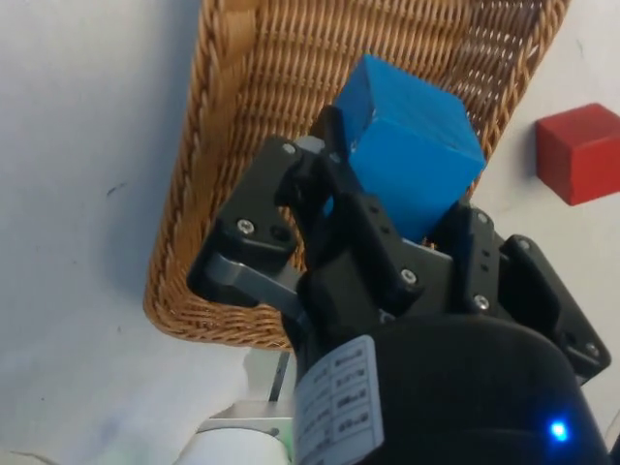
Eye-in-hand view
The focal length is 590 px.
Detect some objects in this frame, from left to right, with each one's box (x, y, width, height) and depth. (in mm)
1. brown wicker basket: [144, 0, 426, 350], 363 mm
2. red cube: [537, 104, 83, 101], 403 mm

